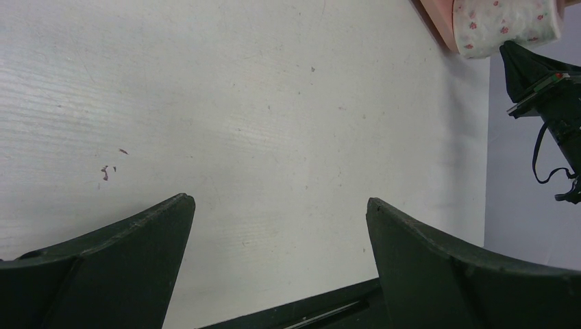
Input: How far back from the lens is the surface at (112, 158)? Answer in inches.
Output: Around 6.9 inches
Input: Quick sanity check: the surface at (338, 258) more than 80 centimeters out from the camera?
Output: No
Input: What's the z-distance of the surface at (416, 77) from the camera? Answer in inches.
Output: Around 17.0 inches
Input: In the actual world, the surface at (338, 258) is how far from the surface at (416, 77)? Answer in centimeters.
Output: Around 28.9 centimeters
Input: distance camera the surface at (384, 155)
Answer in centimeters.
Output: Around 37.6 centimeters
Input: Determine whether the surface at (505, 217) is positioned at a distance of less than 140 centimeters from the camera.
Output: Yes
